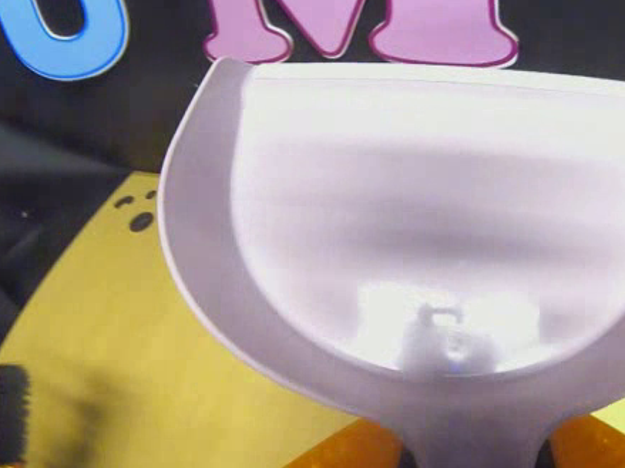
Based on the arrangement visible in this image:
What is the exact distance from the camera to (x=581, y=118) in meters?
0.149

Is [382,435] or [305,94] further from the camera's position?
[305,94]

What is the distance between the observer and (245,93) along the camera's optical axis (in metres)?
0.189

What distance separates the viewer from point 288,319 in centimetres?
16.6

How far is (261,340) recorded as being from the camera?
0.476ft

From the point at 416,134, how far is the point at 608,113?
7.9cm

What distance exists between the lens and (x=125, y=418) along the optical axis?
0.307m

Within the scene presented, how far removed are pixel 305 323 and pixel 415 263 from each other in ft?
0.156

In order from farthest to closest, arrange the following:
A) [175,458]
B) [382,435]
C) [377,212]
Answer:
1. [175,458]
2. [377,212]
3. [382,435]

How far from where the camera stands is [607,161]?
0.474 feet

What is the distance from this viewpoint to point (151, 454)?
28.6 centimetres

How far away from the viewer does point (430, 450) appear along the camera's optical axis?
0.110m

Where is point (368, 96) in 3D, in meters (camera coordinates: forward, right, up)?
(0.175, 0.020, 0.062)

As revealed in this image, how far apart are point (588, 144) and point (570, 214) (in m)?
0.033

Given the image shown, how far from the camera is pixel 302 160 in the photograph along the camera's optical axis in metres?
0.181

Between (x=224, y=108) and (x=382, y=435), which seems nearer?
(x=382, y=435)

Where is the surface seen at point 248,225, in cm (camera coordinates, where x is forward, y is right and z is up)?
(18.0, -2.6, 0.3)

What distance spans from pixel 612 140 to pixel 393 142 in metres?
0.088

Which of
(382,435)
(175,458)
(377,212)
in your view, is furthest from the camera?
(175,458)

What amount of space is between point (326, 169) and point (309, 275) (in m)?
0.046

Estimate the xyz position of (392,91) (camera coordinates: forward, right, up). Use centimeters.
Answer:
(17.2, 3.0, 6.4)
